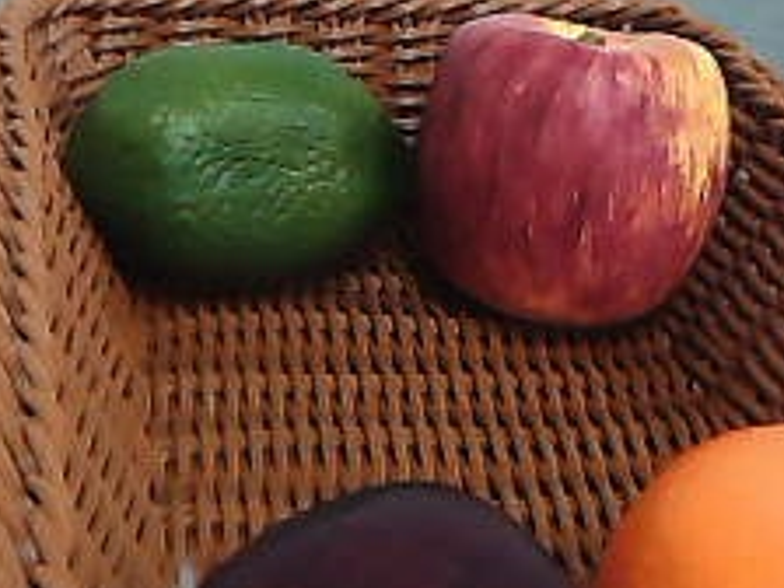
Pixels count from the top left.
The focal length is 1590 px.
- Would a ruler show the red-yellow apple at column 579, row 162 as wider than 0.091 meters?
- no
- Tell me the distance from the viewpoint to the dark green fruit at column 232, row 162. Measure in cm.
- 35.5 centimeters
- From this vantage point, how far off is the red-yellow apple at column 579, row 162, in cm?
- 34.4 centimeters
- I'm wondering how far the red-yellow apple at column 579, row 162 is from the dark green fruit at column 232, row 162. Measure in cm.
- 7.6 centimeters
